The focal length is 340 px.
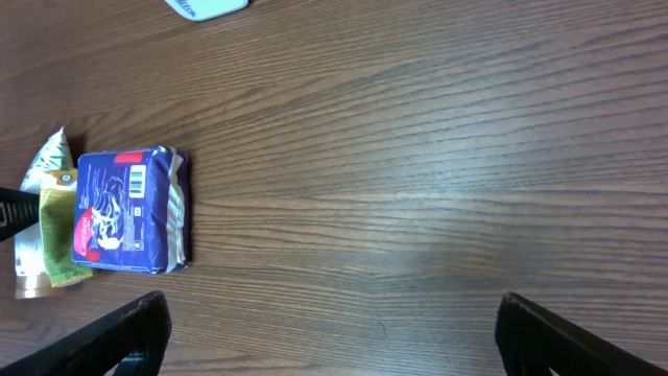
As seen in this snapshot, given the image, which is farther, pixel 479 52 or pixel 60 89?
pixel 60 89

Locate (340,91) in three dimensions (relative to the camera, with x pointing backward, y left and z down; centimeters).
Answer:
(-33.4, -1.0, -9.4)

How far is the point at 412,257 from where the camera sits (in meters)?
0.30

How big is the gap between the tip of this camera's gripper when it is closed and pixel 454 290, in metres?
0.23

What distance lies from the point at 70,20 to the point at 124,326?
1.929 feet

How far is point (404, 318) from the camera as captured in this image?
302 millimetres

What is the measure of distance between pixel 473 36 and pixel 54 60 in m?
0.56

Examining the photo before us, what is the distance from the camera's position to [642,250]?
247mm

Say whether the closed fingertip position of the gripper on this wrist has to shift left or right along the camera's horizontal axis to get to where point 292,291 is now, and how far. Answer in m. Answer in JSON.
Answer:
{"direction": "left", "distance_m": 0.038}

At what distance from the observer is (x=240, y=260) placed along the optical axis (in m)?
0.36

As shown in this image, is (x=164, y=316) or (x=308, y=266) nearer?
(x=164, y=316)

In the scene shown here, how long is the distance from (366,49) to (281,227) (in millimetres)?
196

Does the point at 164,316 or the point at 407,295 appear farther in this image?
the point at 407,295

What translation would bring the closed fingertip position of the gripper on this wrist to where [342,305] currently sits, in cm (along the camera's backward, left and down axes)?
(-22.7, -1.2, 7.9)

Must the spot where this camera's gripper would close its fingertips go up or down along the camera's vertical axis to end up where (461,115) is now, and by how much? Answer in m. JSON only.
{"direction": "up", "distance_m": 0.097}

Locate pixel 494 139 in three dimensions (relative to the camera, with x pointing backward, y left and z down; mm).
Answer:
(-285, -138, -40)

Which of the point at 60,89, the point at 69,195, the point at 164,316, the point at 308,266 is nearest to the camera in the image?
the point at 164,316

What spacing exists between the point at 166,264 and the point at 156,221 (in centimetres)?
4.7

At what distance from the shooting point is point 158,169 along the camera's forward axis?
1.146ft

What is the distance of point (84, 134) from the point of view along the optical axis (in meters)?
0.46

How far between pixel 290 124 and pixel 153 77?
0.21m

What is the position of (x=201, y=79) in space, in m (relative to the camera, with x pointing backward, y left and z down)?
(-0.394, 0.151, -0.124)

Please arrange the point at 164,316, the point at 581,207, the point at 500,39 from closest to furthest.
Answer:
the point at 164,316 → the point at 581,207 → the point at 500,39

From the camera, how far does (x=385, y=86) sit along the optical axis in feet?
1.05

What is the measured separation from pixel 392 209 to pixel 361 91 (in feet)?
0.38

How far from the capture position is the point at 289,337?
0.34m

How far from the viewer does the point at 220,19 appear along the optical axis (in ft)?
1.28
